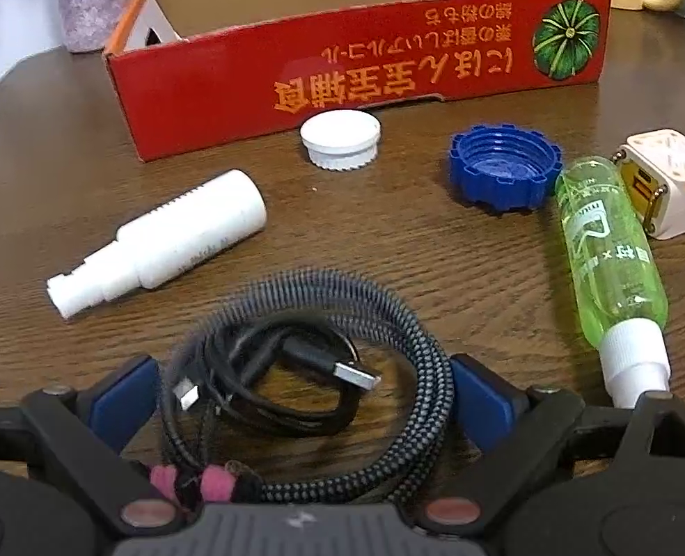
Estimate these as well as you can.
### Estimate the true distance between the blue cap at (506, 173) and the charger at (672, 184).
Around 0.077 m.

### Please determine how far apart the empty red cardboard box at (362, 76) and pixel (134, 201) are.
Around 0.145 m.

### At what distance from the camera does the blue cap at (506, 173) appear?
Around 0.224 m.

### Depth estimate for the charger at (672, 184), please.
Around 0.183 m.

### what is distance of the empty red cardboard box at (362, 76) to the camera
Around 0.282 m.

